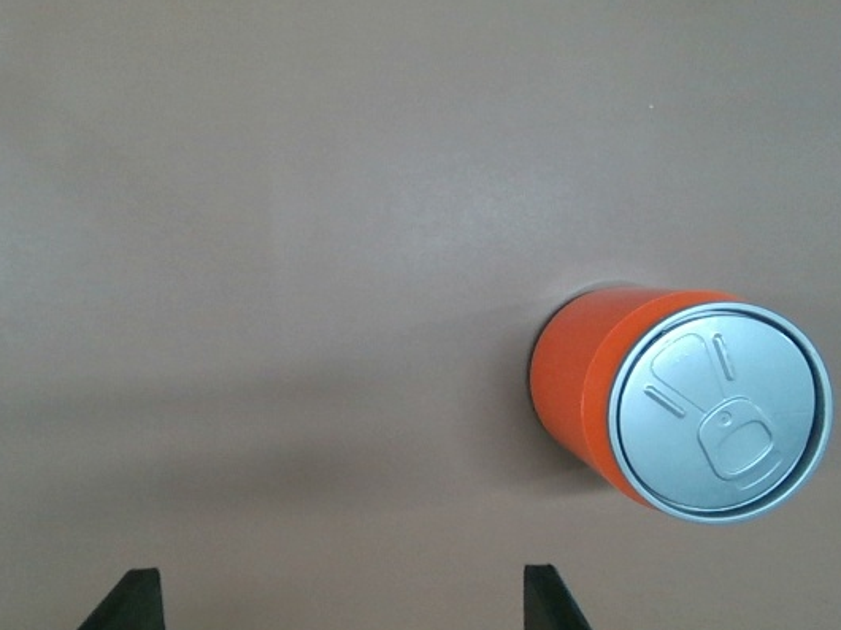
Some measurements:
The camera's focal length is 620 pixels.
1. For alignment with the can near (667, 405), what lateral step should the arm take (inches)?
8.6 in to the right.
2. The can near (667, 405): how far in front of the fingers, along the direction the hand points (inches)?
11.0 in.
